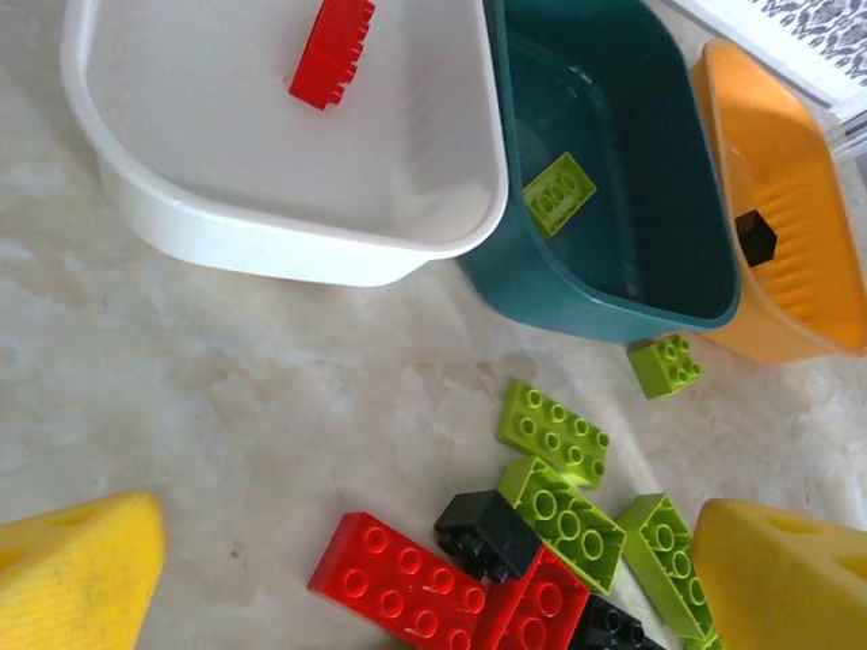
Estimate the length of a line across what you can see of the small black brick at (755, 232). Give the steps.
True size ≈ 4.2 cm
Opposite edges: (747, 212), (767, 261)
Apparent size = √((767 - 747)² + (261 - 212)²) = 53 px
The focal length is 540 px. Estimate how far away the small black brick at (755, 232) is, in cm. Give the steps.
Depth = focal length × true size / apparent size = 540 × 4.2 / 53 = 42.8 cm
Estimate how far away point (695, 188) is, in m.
0.331
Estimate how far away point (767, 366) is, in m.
0.411
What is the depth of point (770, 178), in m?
0.477
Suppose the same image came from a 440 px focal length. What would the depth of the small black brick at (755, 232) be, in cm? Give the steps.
Depth = focal length × true size / apparent size = 440 × 4.2 / 53 = 34.9 cm
